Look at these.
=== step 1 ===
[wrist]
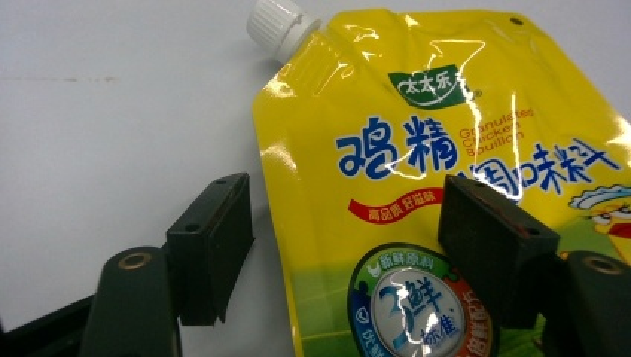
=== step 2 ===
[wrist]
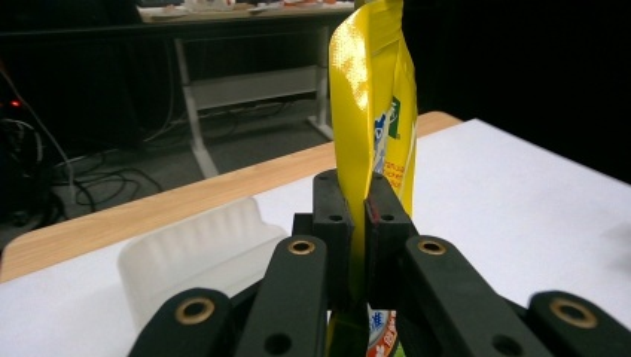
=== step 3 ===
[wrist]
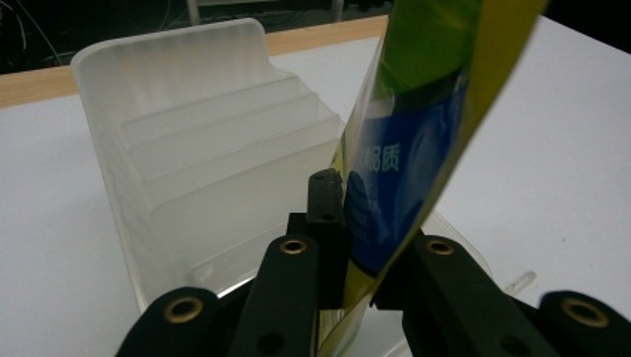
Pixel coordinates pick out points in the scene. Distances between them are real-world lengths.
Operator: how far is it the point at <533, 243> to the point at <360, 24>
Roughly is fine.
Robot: Best guess: 0.40 m.
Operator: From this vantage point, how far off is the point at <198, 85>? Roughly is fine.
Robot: It's 0.24 m away.
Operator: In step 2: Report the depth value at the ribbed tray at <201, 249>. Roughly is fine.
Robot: Roughly 0.30 m from the viewpoint.
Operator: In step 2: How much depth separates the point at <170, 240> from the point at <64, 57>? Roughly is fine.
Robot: 1.22 m more distance.
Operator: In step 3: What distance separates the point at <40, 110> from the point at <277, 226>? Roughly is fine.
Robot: Straight line: 0.25 m.
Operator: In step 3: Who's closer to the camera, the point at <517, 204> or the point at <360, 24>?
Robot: Pretty sure it's the point at <517, 204>.
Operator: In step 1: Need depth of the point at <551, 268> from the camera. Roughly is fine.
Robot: Its depth is about 0.06 m.
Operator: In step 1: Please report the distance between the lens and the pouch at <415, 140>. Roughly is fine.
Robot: It's about 0.12 m away.
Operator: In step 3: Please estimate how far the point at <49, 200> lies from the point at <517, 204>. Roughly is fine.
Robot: Roughly 0.35 m in a straight line.
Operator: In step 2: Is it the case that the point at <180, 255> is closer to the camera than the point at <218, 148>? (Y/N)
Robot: Y
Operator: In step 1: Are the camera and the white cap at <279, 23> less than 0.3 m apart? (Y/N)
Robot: Y
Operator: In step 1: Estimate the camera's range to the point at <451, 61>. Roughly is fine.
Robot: 0.14 m.
